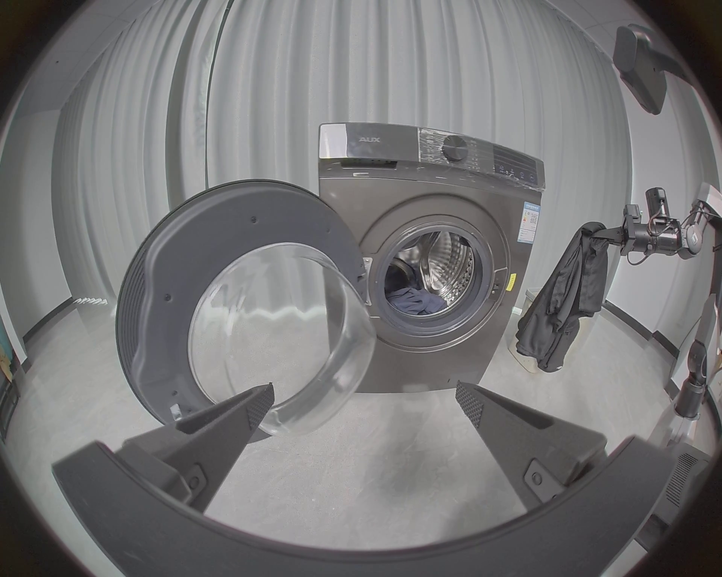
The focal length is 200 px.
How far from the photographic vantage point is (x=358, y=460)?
1.530ft

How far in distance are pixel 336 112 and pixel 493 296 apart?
39.59 inches

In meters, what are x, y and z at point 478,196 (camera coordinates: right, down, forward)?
(0.280, -0.218, 0.394)

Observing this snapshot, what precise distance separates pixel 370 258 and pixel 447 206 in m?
0.225

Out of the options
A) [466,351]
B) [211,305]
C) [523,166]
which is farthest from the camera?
[466,351]

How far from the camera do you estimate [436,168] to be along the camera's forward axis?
370 mm

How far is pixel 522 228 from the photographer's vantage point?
16.65 inches

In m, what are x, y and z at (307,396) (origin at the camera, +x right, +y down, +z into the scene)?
(-0.106, 0.215, 0.350)

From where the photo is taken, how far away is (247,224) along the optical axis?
202 mm

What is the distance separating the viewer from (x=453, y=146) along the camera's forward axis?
0.338 metres

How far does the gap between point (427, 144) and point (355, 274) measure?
327mm

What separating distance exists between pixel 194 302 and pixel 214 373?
96 millimetres

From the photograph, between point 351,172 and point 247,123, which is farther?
point 247,123

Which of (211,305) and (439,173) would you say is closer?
(211,305)

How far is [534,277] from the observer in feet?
3.624

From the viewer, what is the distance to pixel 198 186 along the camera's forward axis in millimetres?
789

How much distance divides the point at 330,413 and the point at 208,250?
314 mm

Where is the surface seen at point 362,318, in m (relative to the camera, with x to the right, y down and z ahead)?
(0.003, 0.055, 0.348)

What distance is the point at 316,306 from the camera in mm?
338

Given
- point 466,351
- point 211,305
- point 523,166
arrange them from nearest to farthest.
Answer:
point 211,305, point 523,166, point 466,351

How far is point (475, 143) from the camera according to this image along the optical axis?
1.132ft

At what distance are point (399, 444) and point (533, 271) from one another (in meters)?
1.389

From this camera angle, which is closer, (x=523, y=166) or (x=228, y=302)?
(x=228, y=302)
